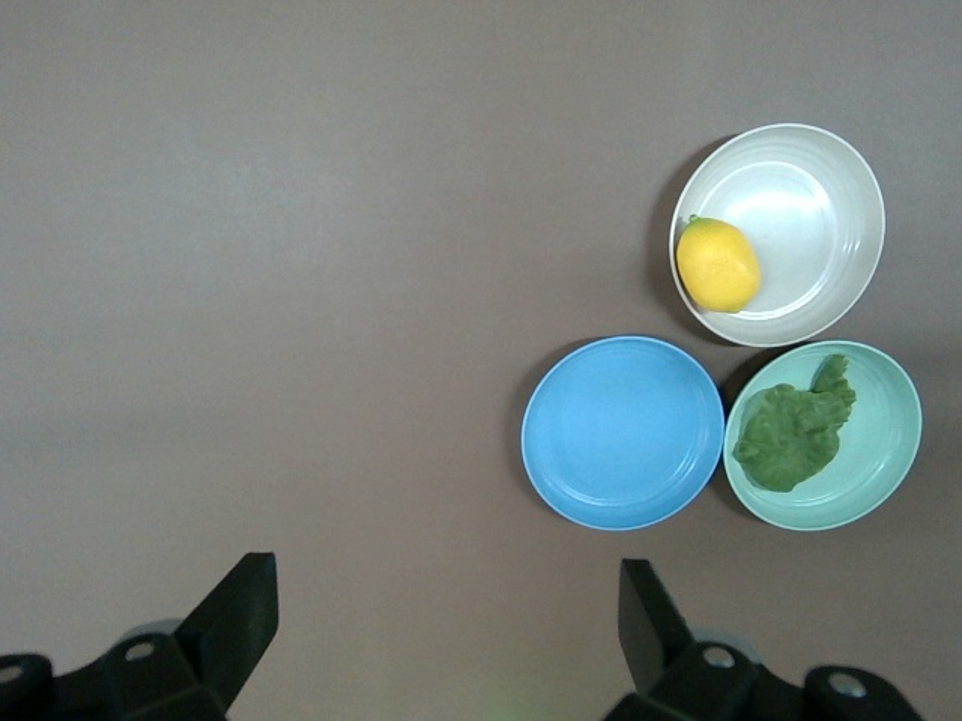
[INFO] the blue plate at (623, 428) breadth: 0.19 m
[INFO] true width of the lemon: 0.07 m
[INFO] camera range to the blue plate at (623, 428): 0.57 m
